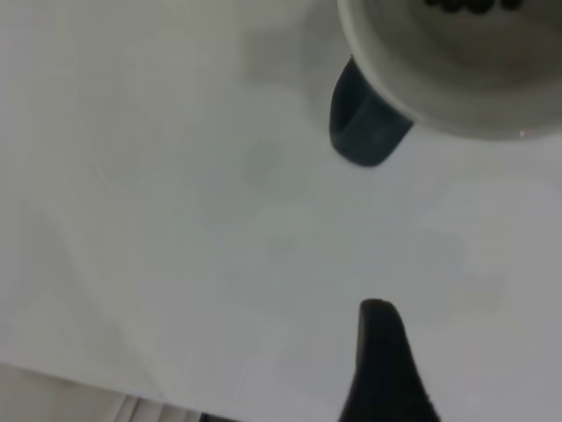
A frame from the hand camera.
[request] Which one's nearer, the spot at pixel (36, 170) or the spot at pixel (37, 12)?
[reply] The spot at pixel (37, 12)
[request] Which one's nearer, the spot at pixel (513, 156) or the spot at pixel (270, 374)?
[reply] The spot at pixel (513, 156)
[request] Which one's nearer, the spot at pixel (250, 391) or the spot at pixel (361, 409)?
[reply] The spot at pixel (361, 409)
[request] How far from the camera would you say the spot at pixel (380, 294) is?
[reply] 12.5 inches
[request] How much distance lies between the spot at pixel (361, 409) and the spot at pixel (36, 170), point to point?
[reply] 10.5 inches
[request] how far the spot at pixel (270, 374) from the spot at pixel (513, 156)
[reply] 9.1 inches
